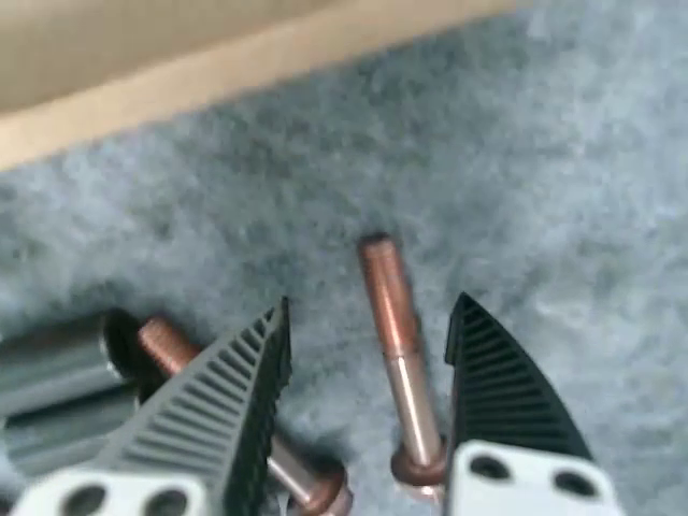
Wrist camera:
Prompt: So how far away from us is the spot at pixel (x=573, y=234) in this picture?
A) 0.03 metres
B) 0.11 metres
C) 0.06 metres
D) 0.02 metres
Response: B

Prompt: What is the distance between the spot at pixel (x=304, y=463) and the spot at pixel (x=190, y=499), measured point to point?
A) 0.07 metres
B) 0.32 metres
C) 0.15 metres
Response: A

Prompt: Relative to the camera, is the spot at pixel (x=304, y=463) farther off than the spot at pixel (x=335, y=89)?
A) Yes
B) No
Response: A

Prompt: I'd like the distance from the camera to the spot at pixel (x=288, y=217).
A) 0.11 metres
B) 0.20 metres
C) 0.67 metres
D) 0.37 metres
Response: A

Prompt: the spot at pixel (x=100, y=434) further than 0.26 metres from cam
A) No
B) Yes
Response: A

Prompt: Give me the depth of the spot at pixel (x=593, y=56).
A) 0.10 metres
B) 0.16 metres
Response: A

